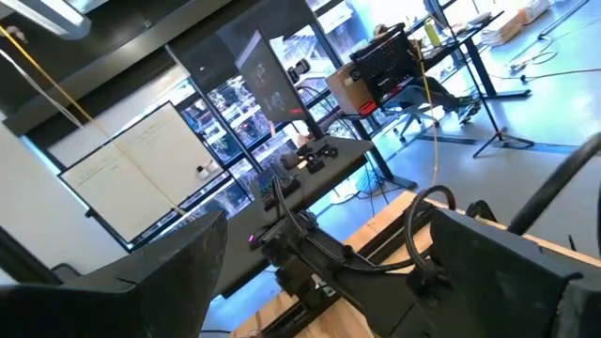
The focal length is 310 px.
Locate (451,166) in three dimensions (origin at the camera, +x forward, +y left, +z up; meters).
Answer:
(2.728, -1.297, 0.039)

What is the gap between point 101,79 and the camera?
3.027 meters

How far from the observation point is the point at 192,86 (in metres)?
3.311

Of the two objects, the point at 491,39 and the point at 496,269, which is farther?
the point at 491,39

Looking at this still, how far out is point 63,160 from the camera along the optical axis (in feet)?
9.896

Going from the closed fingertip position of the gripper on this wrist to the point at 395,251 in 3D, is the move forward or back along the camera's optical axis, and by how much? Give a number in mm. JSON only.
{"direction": "forward", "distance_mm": 644}

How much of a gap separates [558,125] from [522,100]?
0.700 m

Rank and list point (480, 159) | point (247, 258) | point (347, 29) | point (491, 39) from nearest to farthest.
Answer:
point (247, 258)
point (480, 159)
point (347, 29)
point (491, 39)

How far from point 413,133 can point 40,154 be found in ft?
12.950

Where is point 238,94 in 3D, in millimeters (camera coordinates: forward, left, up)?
(3401, 754, 855)

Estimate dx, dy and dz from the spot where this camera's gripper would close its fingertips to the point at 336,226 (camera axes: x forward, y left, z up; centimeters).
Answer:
(275.3, -27.1, -50.4)

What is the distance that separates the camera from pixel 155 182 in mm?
3021

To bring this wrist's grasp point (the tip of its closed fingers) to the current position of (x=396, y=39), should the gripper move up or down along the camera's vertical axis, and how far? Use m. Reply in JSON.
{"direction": "up", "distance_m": 1.051}

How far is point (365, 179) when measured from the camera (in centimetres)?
329.7

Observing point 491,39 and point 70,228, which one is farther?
point 491,39

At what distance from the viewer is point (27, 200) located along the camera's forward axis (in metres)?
2.804

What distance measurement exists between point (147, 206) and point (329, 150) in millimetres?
2488

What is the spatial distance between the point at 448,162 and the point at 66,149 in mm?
3716

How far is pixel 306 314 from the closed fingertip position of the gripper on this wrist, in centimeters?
69.5

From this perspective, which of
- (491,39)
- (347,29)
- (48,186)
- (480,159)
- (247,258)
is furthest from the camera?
(491,39)

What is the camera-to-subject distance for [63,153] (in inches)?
118.64

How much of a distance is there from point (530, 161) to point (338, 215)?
1628 millimetres

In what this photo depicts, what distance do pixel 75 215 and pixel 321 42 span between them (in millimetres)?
3117

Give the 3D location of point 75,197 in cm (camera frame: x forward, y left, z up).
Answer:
(291.6, 223.3, -25.7)

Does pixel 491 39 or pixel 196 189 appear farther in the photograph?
pixel 491 39

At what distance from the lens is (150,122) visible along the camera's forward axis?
2.959 meters

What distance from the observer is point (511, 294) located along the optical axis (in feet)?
0.235
